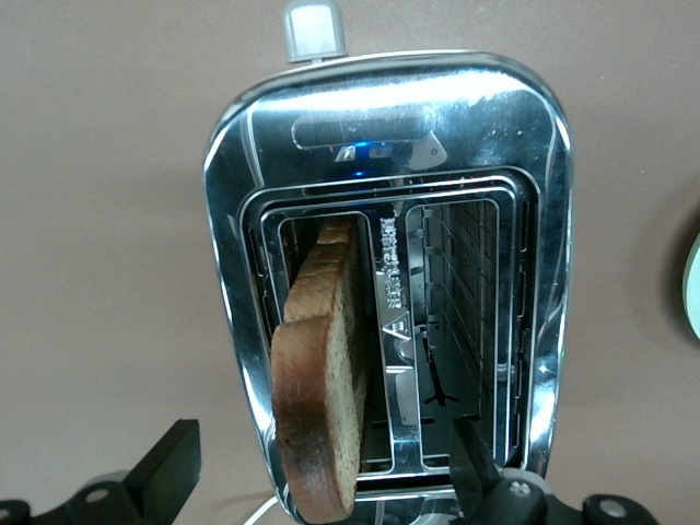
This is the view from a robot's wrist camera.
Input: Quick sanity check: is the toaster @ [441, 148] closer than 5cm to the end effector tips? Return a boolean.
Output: False
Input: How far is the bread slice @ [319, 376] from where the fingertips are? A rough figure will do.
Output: Around 3cm.
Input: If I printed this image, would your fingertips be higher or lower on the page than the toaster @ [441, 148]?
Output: Lower.
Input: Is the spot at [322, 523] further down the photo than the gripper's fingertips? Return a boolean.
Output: True.
